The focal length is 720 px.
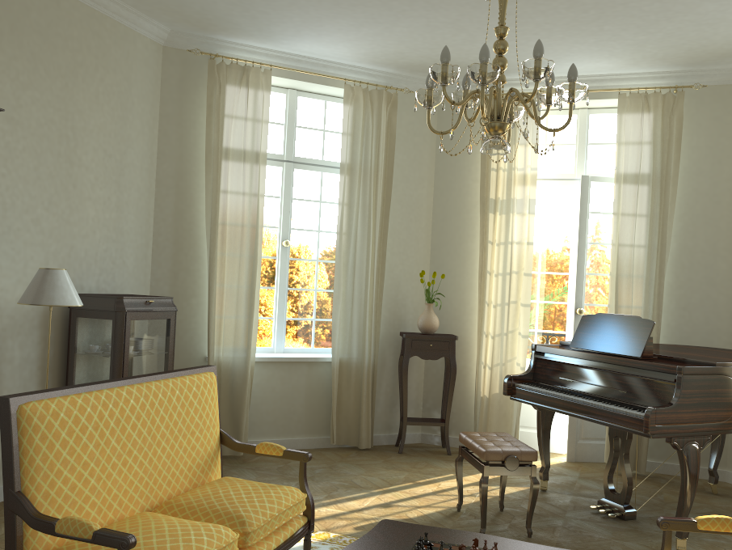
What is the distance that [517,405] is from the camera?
670 cm

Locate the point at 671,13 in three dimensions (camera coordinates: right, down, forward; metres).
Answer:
(2.18, -1.87, 5.09)

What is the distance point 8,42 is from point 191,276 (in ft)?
7.57

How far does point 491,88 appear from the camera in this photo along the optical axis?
2.95 metres

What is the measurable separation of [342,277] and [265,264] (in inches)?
30.5

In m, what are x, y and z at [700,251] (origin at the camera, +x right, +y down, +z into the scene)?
(2.98, -0.21, 6.31)

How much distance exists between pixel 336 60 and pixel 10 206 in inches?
124

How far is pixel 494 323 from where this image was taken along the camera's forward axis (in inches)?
265

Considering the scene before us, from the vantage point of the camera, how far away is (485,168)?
6862 millimetres

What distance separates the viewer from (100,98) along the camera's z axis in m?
5.50

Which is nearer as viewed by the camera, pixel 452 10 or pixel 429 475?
pixel 452 10

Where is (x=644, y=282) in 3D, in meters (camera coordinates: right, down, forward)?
(2.49, 0.07, 6.36)

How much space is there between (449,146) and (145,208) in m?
3.00

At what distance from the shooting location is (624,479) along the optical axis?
4992mm

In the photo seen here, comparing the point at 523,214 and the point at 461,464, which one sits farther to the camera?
the point at 523,214

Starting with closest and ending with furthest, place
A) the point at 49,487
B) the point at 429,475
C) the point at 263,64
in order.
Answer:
the point at 49,487 → the point at 429,475 → the point at 263,64

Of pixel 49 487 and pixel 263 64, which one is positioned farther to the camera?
pixel 263 64

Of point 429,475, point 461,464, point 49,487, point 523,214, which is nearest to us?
point 49,487

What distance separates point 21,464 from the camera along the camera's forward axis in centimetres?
254

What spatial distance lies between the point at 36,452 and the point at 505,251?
195 inches

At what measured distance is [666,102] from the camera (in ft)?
20.7

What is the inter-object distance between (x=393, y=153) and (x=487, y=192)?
3.22 ft

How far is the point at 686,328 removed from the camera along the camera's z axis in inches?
249
